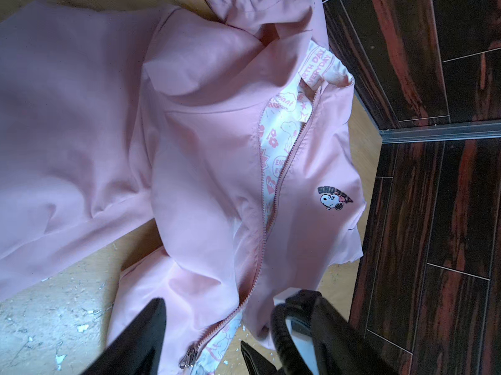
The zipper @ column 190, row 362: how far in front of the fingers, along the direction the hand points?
The zipper @ column 190, row 362 is 0.074 m ahead.
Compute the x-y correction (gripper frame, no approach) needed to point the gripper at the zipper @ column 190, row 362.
The gripper should go 0.051 m to the left and 0.185 m down.
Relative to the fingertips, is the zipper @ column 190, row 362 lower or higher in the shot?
The zipper @ column 190, row 362 is lower in the shot.
